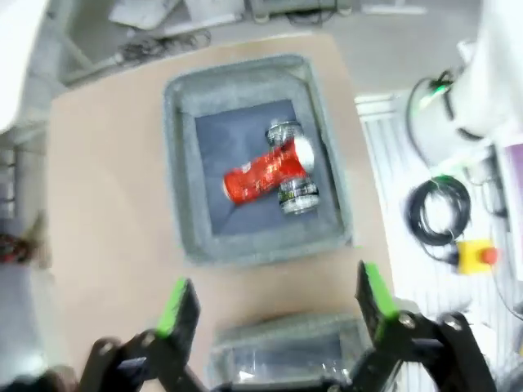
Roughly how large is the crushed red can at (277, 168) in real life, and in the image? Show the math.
Physical size ≈ 13.2 cm
Opposite edges: (226, 194), (312, 151)
Apparent size = sqrt((312 - 226)^2 + (194 - 151)^2) = 96 px
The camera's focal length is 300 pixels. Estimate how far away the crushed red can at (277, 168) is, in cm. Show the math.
Depth = focal length * physical size / apparent size = 300 * 13.2 / 96 = 41.2 cm
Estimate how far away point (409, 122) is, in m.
0.566
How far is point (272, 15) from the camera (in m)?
1.396
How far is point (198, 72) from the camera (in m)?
0.406
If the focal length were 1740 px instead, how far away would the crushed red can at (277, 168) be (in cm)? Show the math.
Depth = focal length * physical size / apparent size = 1740 * 13.2 / 96 = 239.2 cm
